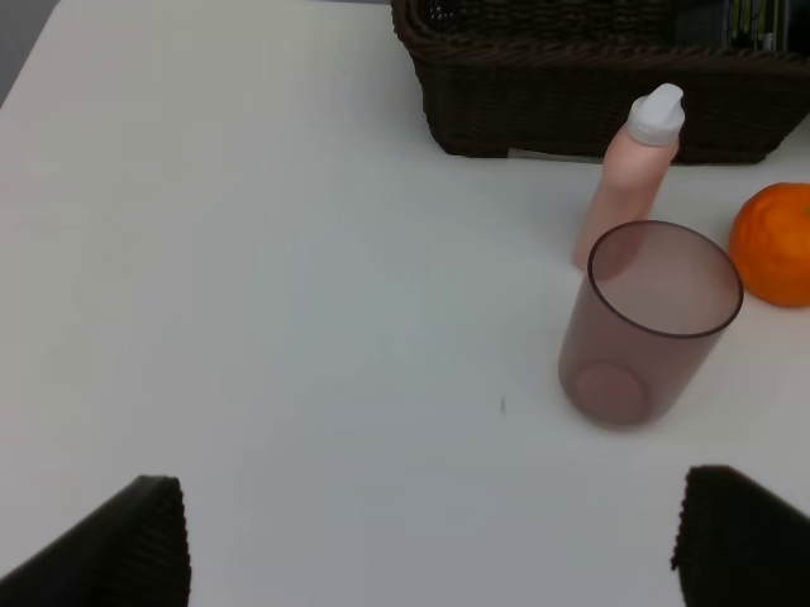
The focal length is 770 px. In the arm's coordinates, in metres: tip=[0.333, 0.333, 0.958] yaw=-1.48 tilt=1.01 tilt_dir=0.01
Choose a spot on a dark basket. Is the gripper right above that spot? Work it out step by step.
Dark basket: at (595, 89)
Spot straight below the gripper: below the picture
Gap right in the picture ≈ 0.133 m
Gap up in the picture ≈ 0.324 m
Picture right, in the arm's axes = (cos(yaw), sin(yaw)) = (cos(-1.48), sin(-1.48)) = (0.091, -0.996)
Picture up, in the arm's axes = (-sin(yaw), cos(yaw)) = (0.996, 0.091)
Move = gap right * picture right + gap up * picture up = 0.133 * (0.091, -0.996) + 0.324 * (0.996, 0.091) = (0.335, -0.103) m
Target = tip + move = (0.333, 0.333) + (0.335, -0.103) = (0.668, 0.230) m
Length of the move = sqrt(0.335^2 + (-0.103)^2) = 0.350 m
Lined up (within 0.02 m)? 0.350 >= 0.02, so no
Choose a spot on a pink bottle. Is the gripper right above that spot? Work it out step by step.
Pink bottle: at (633, 177)
Spot straight below the gripper: below the picture
Gap right in the picture ≈ 0.139 m
Gap up in the picture ≈ 0.242 m
Picture right, in the arm's axes = (cos(yaw), sin(yaw)) = (cos(-1.48), sin(-1.48)) = (0.091, -0.996)
Picture up, in the arm's axes = (-sin(yaw), cos(yaw)) = (0.996, 0.091)
Move = gap right * picture right + gap up * picture up = 0.139 * (0.091, -0.996) + 0.242 * (0.996, 0.091) = (0.254, -0.116) m
Target = tip + move = (0.333, 0.333) + (0.254, -0.116) = (0.587, 0.217) m
Length of the move = sqrt(0.254^2 + (-0.116)^2) = 0.279 m
Lined up (within 0.02 m)? 0.279 >= 0.02, so no
